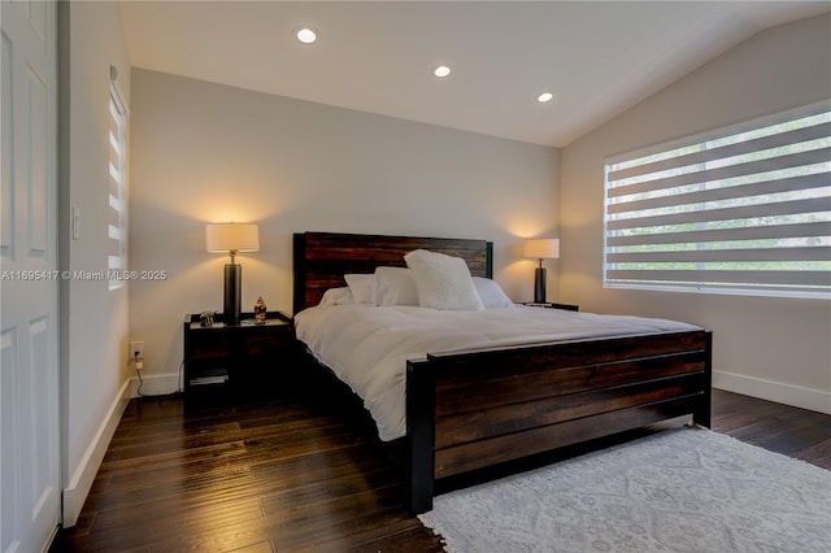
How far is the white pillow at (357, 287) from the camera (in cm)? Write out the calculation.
Opposite edges: (344, 278), (374, 278)
Real size ~ 25.3 cm
Size in the image = 374 - 344 = 30 px
Focal length ~ 410 px
Depth = focal length * real size / size in the image = 410 * 25.3 / 30 = 345.8 cm
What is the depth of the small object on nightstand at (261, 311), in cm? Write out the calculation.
Opposite edges: (260, 296), (260, 324)
Real size ~ 22.5 cm
Size in the image = 324 - 296 = 28 px
Depth = focal length * real size / size in the image = 410 * 22.5 / 28 = 329.5 cm
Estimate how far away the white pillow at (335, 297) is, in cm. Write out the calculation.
Opposite edges: (318, 305), (353, 301)
Real size ~ 29.6 cm
Size in the image = sqrt((353 - 318)**2 + (305 - 301)**2) = 35 px
Depth = focal length * real size / size in the image = 410 * 29.6 / 35 = 346.7 cm
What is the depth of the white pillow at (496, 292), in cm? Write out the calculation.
Opposite edges: (472, 277), (514, 306)
Real size ~ 45.0 cm
Size in the image = sqrt((514 - 472)**2 + (306 - 277)**2) = 51 px
Depth = focal length * real size / size in the image = 410 * 45.0 / 51 = 361.8 cm
